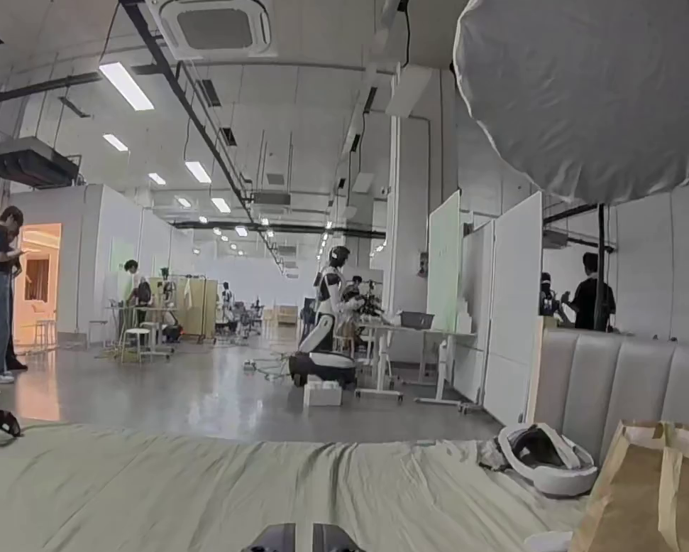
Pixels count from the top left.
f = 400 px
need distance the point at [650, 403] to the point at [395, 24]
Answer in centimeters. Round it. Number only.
490
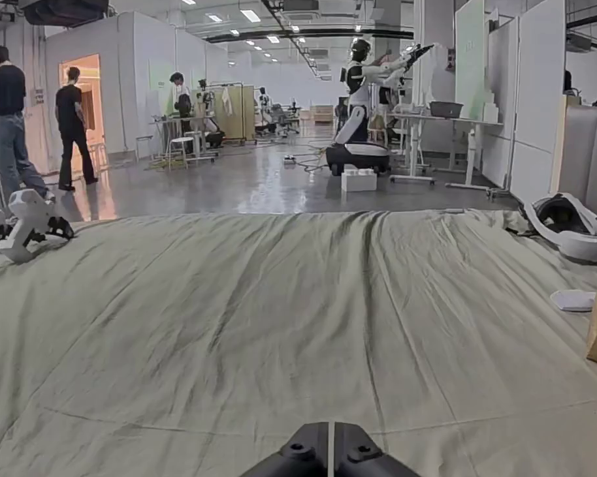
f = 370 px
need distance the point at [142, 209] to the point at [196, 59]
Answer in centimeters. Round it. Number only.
464
